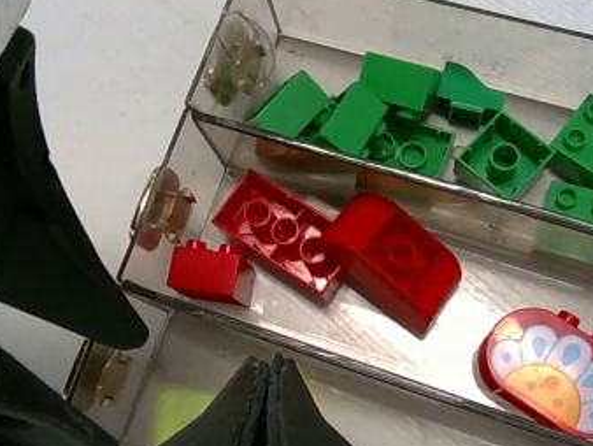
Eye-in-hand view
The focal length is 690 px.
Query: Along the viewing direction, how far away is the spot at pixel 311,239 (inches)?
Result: 12.5
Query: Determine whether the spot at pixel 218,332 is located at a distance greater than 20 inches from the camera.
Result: no
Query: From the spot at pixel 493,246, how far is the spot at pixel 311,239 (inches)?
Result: 3.3
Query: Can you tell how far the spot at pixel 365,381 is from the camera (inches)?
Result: 12.4
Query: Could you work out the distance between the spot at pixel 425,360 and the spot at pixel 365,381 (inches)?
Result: 1.2
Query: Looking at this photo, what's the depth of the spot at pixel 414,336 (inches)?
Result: 12.5
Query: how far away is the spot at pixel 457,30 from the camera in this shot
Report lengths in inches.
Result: 12.4
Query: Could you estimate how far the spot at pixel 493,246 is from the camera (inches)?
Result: 12.6
